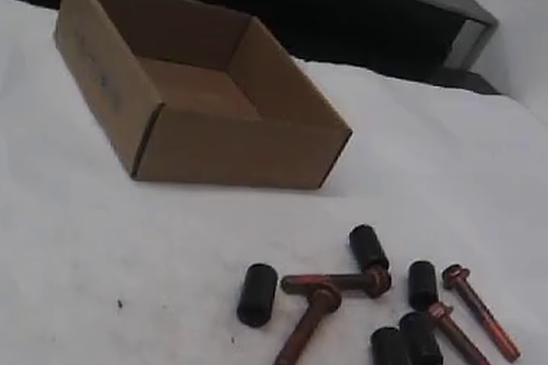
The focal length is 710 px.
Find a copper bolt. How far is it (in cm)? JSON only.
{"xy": [456, 275], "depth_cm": 46.7}
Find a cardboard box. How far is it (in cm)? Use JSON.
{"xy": [197, 95], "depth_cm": 50.9}
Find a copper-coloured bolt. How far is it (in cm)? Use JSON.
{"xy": [440, 313], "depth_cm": 42.4}
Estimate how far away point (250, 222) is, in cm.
43.3
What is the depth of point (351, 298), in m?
0.42
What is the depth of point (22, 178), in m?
0.37
